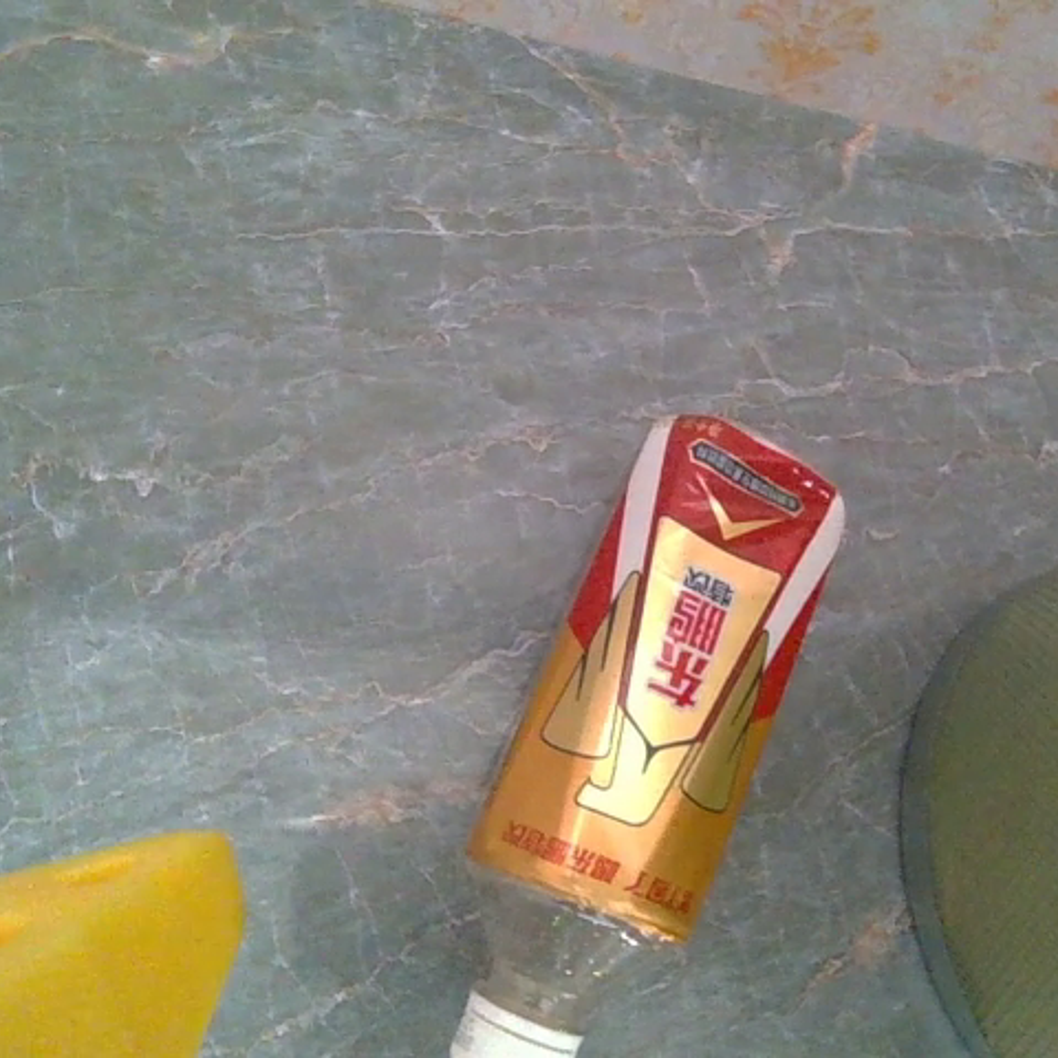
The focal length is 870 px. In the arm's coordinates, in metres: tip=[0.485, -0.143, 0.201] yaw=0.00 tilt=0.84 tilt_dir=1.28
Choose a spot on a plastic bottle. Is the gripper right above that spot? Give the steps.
Plastic bottle: at (605, 825)
Going straight down, the gripper lands at: (510, 847)
Error right in the image ≈ 0.022 m
Error up in the image ≈ 0.005 m
Image right, in the arm's axes = (cos(yaw), sin(yaw)) = (cos(0.00), sin(0.00)) = (1.000, 0.000)
Image up, in the arm's axes = (-sin(yaw), cos(yaw)) = (0.000, 1.000)
Move = error right * image right + error up * image up = 0.022 * (1.000, 0.000) + 0.005 * (0.000, 1.000) = (0.022, 0.005) m
Target = tip + move = (0.485, -0.143) + (0.022, 0.005) = (0.507, -0.138) m
Length of the move = sqrt(0.022^2 + 0.005^2) = 0.023 m
Lined up (within 0.02 m)? 0.023 >= 0.02, so no
